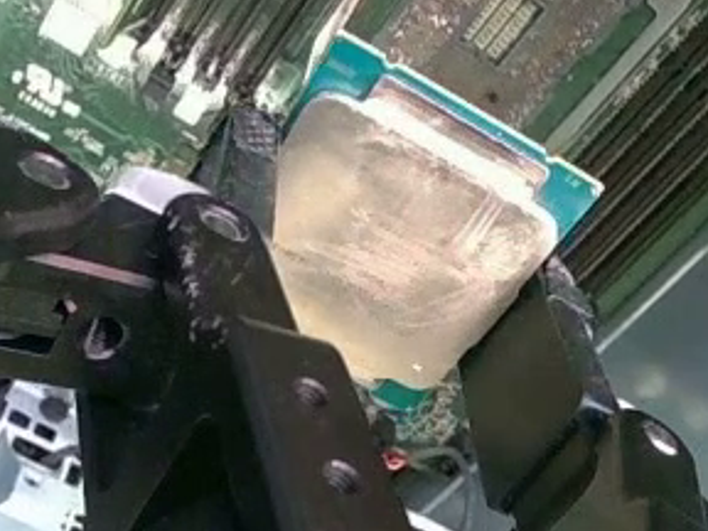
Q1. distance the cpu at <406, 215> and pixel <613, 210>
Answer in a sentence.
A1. It's about 16.7 cm.

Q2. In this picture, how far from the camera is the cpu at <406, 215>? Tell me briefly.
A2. About 14.1 cm.

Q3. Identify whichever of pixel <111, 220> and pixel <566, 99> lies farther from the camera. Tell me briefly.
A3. Looks like pixel <566, 99>.

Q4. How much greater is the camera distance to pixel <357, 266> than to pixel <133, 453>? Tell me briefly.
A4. Something like 4.6 cm.

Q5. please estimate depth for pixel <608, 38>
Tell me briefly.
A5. Close to 26.5 cm.

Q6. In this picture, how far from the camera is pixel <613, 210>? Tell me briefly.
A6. Somewhere near 29.3 cm.

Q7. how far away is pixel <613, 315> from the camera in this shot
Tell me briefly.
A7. 31.3 cm or so.

